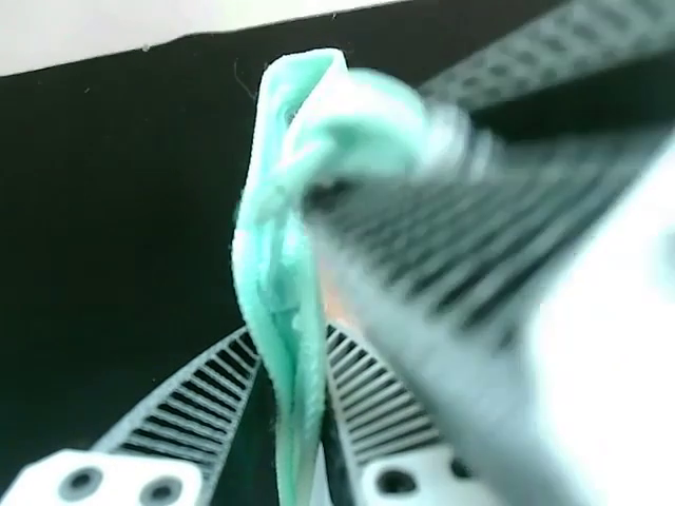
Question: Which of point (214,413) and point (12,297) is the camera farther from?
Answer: point (12,297)

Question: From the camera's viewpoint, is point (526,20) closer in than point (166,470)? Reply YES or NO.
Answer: NO

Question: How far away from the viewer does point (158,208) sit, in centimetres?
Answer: 36.1 cm

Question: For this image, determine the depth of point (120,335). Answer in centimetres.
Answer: 37.6 cm

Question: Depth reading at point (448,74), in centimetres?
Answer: 35.6 cm

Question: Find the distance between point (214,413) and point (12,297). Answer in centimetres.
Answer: 34.3 cm

